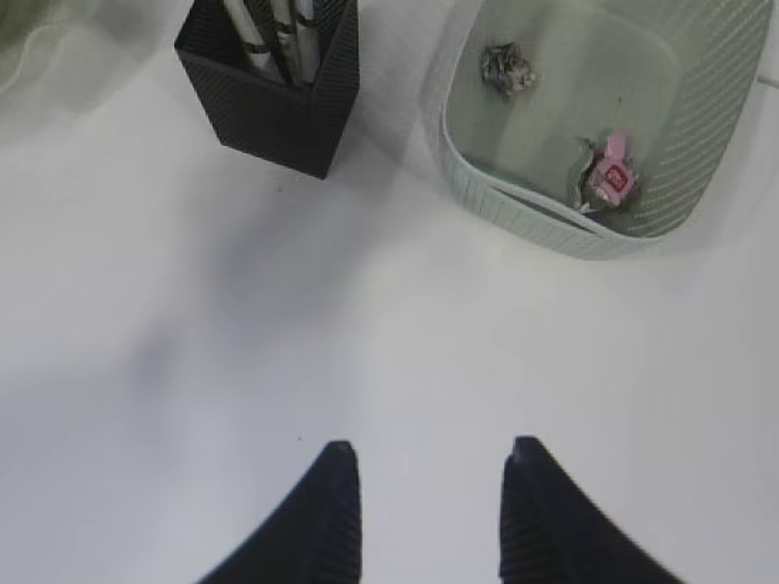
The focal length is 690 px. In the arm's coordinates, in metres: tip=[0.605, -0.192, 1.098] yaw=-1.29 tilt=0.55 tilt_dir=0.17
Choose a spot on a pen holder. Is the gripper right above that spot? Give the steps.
Pen holder: pixel (285, 126)
Where the gripper would land: (384, 413)
Error right in the picture ≈ -0.058 m
Error up in the picture ≈ 0.161 m
Picture right, in the arm's axes = (cos(yaw), sin(yaw)) = (cos(-1.29), sin(-1.29)) = (0.277, -0.961)
Picture up, in the arm's axes = (-sin(yaw), cos(yaw)) = (0.961, 0.277)
Move = error right × picture right + error up × picture up = -0.058 × (0.277, -0.961) + 0.161 × (0.961, 0.277) = (0.139, 0.100) m
Goal = tip + move = (0.605, -0.192) + (0.139, 0.100) = (0.744, -0.092) m
Length of the move = √(0.139² + 0.100²) = 0.171 m
Lined up (within 0.02 m)? 0.171 ≥ 0.02, so no
